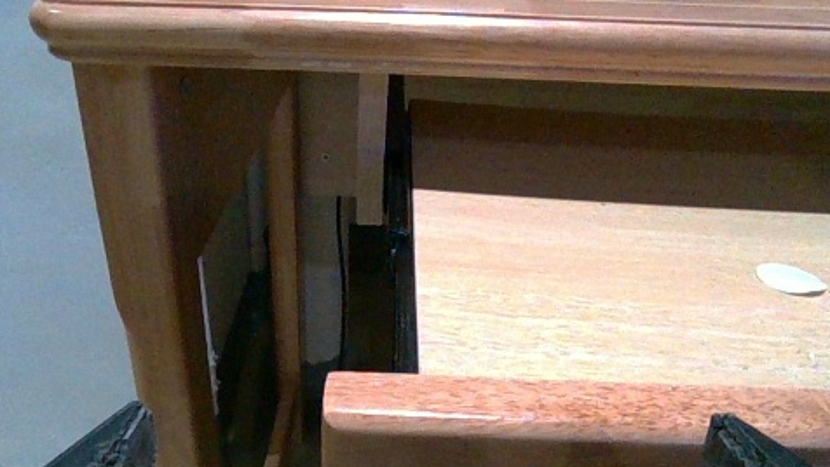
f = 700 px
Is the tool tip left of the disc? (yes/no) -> Yes.
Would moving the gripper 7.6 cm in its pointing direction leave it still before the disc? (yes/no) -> Yes.
